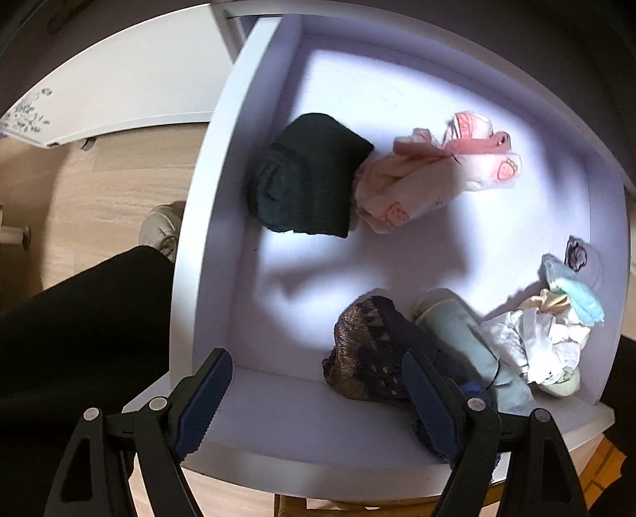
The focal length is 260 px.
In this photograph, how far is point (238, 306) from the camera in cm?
21.1

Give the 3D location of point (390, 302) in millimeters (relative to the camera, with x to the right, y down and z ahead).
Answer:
(56, 34, 194)

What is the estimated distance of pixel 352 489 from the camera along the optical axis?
0.105 metres

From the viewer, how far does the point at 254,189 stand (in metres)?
0.177

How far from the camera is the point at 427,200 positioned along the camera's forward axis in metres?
0.170

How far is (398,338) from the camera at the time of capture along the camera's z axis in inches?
6.62

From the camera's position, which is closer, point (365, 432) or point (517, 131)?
point (365, 432)

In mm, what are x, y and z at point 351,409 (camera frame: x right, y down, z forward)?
(26, 115, 172)

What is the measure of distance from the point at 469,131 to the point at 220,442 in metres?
0.291

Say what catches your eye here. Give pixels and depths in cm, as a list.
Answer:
- open white drawer (208, 205): 13.5 cm
- black folded cloth (309, 180): 17.5 cm
- pale green roll (468, 339): 17.0 cm

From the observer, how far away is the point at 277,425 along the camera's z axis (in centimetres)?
14.0

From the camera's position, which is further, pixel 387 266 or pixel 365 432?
pixel 387 266

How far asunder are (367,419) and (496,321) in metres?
0.149

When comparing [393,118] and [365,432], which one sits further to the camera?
[393,118]

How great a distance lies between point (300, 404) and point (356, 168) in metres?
0.182

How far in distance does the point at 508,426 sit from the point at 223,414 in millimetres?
159

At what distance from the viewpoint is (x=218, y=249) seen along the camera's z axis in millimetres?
156

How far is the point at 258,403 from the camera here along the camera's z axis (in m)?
0.162
